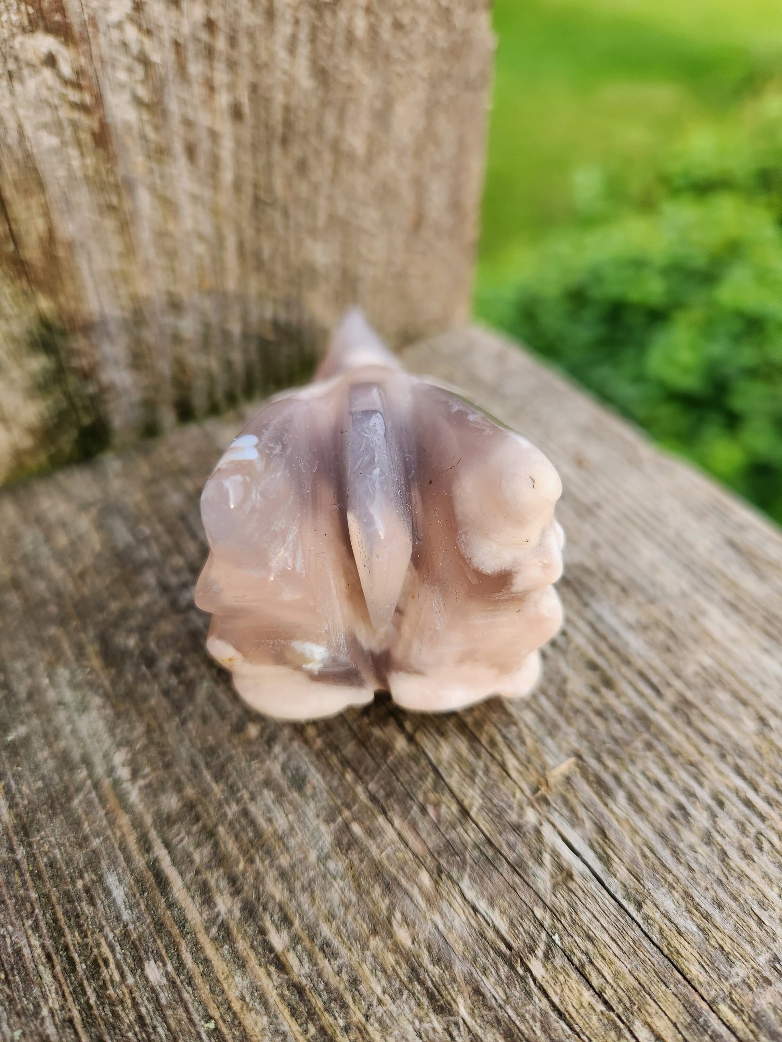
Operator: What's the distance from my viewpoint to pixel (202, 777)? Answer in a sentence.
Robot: The depth is 13.2 cm.
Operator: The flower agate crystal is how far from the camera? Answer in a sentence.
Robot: Its depth is about 12.2 cm.
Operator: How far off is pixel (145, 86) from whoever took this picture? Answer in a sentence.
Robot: It's roughly 14.8 cm from the lens.
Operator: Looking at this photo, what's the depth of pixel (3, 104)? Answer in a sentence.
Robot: It's 13.7 cm away.
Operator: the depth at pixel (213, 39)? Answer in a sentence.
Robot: I'd estimate 15.0 cm.
